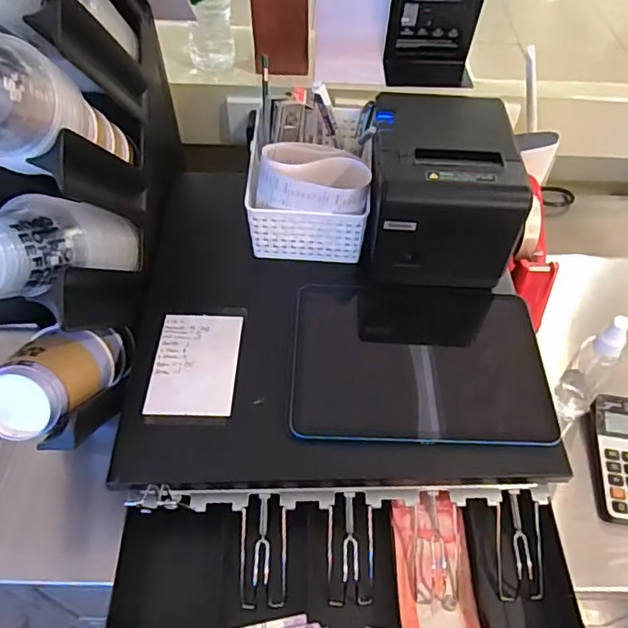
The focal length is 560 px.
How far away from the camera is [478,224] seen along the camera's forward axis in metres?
0.55

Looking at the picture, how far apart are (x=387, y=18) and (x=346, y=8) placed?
2.30 inches

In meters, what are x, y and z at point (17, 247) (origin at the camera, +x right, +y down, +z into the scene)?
(-0.224, -0.051, 0.431)

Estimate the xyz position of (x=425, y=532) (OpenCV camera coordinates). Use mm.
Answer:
(103, 201, 510)

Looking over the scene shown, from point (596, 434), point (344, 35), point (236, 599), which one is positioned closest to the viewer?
point (236, 599)

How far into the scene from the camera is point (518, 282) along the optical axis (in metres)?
0.66

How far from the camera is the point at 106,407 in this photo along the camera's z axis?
0.49 metres

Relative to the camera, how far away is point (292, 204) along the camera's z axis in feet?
1.89

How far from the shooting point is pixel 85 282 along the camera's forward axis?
524 millimetres

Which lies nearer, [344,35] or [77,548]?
[77,548]

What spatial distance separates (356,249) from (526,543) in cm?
33.9

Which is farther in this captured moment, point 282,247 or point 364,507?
point 282,247

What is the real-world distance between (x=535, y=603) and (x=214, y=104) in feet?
2.38

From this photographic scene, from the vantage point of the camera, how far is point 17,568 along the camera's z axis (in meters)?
0.57

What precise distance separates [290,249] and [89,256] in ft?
0.69

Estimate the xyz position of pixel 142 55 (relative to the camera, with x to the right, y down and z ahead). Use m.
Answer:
(-0.186, -0.281, 0.614)

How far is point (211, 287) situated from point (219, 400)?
1.116 feet

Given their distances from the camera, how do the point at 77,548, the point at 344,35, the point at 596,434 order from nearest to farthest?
the point at 596,434
the point at 77,548
the point at 344,35

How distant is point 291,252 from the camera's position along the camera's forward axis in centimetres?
62.7

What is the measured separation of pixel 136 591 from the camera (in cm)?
47.6

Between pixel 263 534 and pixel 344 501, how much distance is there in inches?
3.05

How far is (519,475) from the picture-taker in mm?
516
